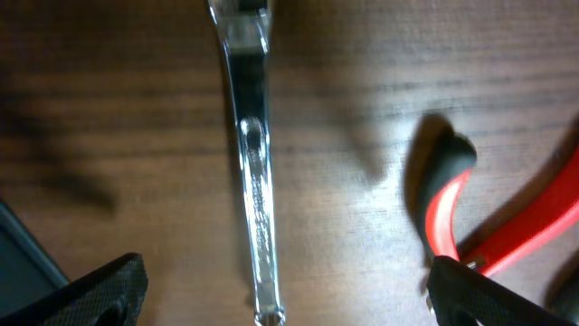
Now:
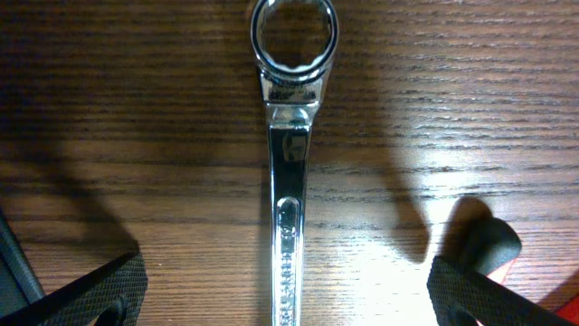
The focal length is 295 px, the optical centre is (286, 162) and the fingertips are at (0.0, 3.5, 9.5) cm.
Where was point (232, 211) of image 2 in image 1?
[200, 141]
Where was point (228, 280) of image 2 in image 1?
[205, 209]
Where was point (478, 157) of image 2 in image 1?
[439, 71]
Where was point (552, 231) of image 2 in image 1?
[509, 144]
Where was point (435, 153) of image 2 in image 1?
[397, 69]
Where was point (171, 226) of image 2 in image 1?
[143, 161]
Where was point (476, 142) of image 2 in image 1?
[438, 56]
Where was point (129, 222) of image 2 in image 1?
[101, 159]
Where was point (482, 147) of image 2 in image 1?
[444, 60]
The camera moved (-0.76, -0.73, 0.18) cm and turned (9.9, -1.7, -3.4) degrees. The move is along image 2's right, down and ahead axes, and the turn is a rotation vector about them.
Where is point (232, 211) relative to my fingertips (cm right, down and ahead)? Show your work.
Same point in image 1: (200, 141)
Lens distortion: small
With the camera's turn undone = (200, 141) rotated by (-9.9, 1.7, 3.4) degrees = (209, 187)
Shift in y = 187 − 211 = -24 px
Pixels from centre = 187 − 162 = 25 px
Depth = (focal length × move down − pixels from centre × move ahead) / shift = (295 × (-0.73) − 25 × 0.18) / (-24) = (-215.35 − 4.5) / (-24) = -219.85 / (-24) = 9.2 cm
Right of the camera = (x − centre x) × depth / focal length = (232 − 286) × 9.2 / 295 = -1.7 cm
Down from the camera = (y − centre y) × depth / focal length = (211 − 162) × 9.2 / 295 = 1.5 cm
From the fingertips = (right, down, depth) − fingertips = (-1.7, 1.5, 9.2) − (0.0, 3.5, 9.5) = (-1.7, -2.0, -0.3) cm
Would closing now pinch that exact spot? no
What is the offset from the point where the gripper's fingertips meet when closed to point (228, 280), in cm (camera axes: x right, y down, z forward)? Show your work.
Same point in image 1: (205, 209)
Lens distortion: small
With the camera's turn undone = (205, 209) rotated by (-9.9, 1.7, 3.4) degrees = (207, 258)
Shift in y = 258 − 280 = -22 px
Pixels from centre = 258 − 162 = 96 px
Depth = (focal length × move down − pixels from centre × move ahead) / shift = (295 × (-0.73) − 96 × 0.18) / (-22) = (-215.35 − 17.28) / (-22) = -232.63 / (-22) = 10.6 cm
Right of the camera = (x − centre x) × depth / focal length = (228 − 286) × 10.6 / 295 = -2.1 cm
Down from the camera = (y − centre y) × depth / focal length = (280 − 162) × 10.6 / 295 = 4.2 cm
From the fingertips = (right, down, depth) − fingertips = (-2.1, 4.2, 10.6) − (0.0, 3.5, 9.5) = (-2.1, 0.7, 1.1) cm
Would closing now pinch that exact spot? maybe
